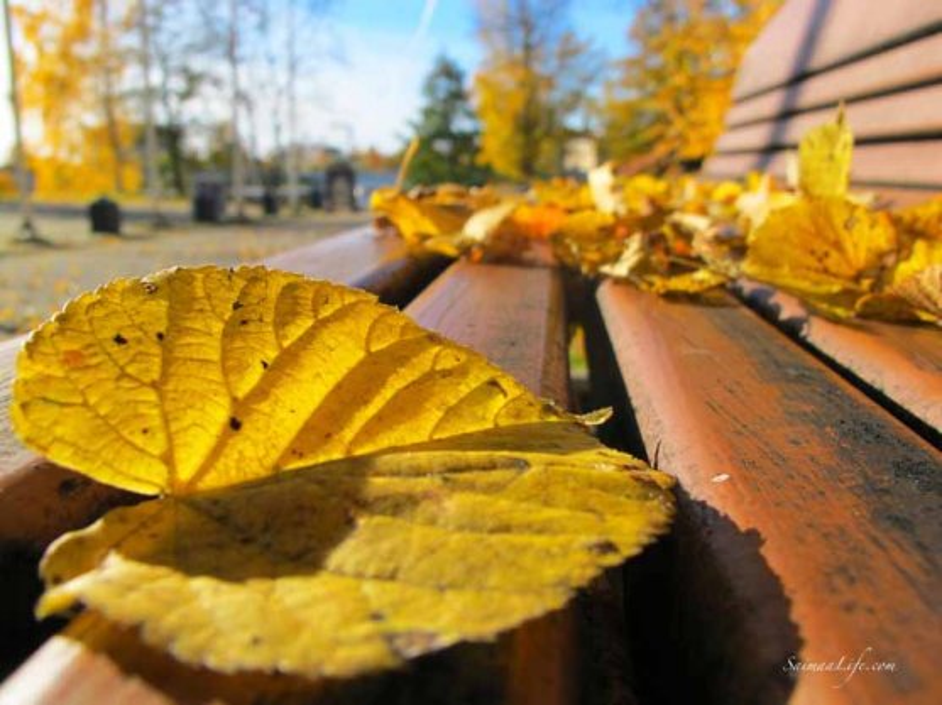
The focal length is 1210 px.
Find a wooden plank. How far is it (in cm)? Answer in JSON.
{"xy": [364, 262], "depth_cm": 45.0}
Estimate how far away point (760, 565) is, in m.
0.237
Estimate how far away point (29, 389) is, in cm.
23.7
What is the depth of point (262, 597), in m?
0.222
